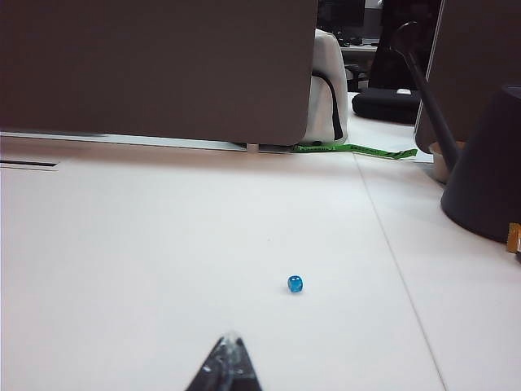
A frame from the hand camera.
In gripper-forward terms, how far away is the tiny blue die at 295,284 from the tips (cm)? Estimated 19.7 cm.
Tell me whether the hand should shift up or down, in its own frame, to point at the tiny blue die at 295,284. You'd move down.
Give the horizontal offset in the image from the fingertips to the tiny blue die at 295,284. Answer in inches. 1.4 in right or so.
